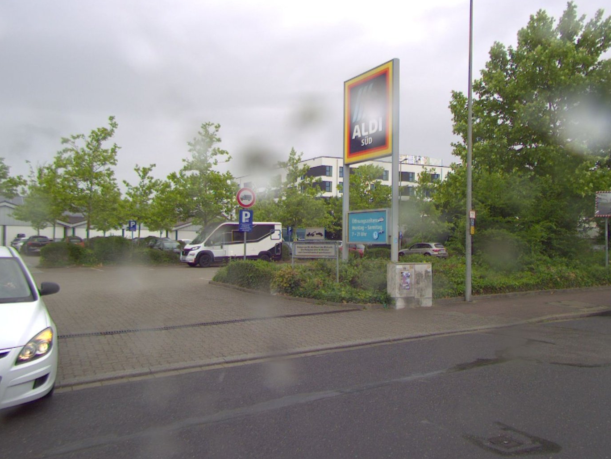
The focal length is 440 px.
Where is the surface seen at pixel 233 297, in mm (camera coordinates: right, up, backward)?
(-1774, -1602, -10773)

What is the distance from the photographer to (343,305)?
1014 centimetres

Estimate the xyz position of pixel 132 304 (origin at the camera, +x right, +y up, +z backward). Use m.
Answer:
(-3.74, -1.55, -9.45)

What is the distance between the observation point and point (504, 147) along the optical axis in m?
20.6

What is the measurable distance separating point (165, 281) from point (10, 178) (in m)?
17.3

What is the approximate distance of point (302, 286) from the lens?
11.1 m

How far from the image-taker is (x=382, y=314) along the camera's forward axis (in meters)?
9.33

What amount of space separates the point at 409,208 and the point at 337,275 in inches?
1193

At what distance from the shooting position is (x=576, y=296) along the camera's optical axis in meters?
12.7

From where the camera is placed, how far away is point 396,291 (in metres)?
10.3

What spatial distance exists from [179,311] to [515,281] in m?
10.0

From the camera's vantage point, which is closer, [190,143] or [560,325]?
[560,325]

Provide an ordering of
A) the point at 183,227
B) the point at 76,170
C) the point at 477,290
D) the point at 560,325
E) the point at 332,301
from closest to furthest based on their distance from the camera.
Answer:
1. the point at 560,325
2. the point at 332,301
3. the point at 477,290
4. the point at 76,170
5. the point at 183,227

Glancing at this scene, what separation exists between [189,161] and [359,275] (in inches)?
816

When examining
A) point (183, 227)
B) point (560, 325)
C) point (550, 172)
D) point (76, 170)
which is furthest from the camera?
point (183, 227)

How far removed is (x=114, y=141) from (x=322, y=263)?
19541mm

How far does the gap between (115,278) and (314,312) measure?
8.61 metres

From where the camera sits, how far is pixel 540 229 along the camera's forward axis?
15736mm

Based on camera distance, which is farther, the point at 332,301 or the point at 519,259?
the point at 519,259

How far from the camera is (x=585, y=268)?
1600 centimetres

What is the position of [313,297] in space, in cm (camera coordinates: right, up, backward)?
(19, -159, -1064)

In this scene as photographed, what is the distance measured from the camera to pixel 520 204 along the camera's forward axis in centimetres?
1667

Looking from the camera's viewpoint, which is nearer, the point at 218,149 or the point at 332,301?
the point at 332,301
